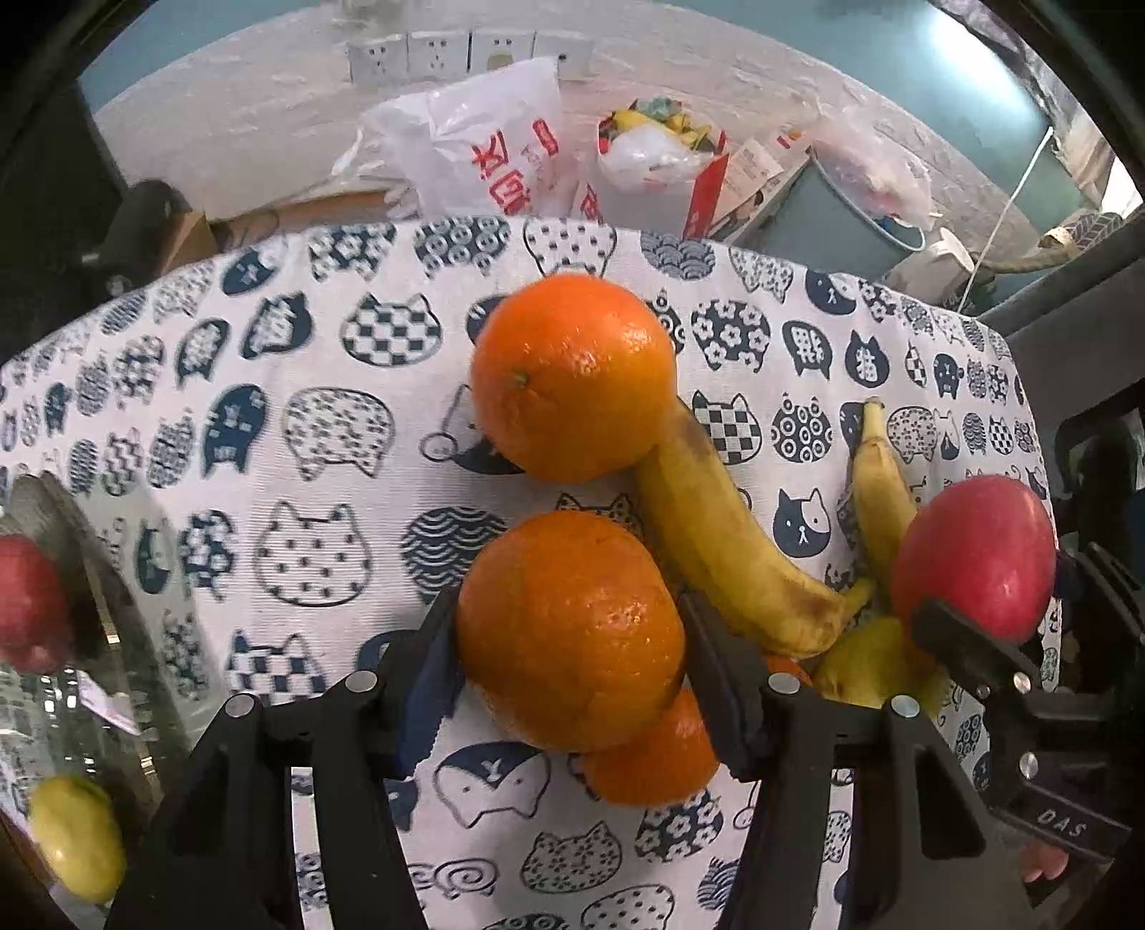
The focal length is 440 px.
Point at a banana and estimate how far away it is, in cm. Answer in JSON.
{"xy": [884, 505], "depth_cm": 17.6}
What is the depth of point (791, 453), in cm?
19.6
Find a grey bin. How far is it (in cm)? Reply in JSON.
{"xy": [816, 227], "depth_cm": 51.7}
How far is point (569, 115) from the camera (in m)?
0.457
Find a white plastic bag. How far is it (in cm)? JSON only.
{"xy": [483, 143], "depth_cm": 40.7}
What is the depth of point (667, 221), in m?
0.467
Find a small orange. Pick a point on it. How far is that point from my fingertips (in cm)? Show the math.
Where the fingertips would meet: pixel (569, 596), depth ~ 13.1 cm
Small orange: pixel (574, 363), depth ~ 11.5 cm
Ahead = object depth - fingertip depth = 11.5 - 13.1 = -1.6 cm
Right of the fingertips ~ 0.1 cm
Down from the fingertips ~ -6.7 cm
Straight-line distance = sqrt(ahead**2 + right**2 + down**2) = sqrt((-1.6)**2 + 0.1**2 + (-6.7)**2) = 6.9 cm
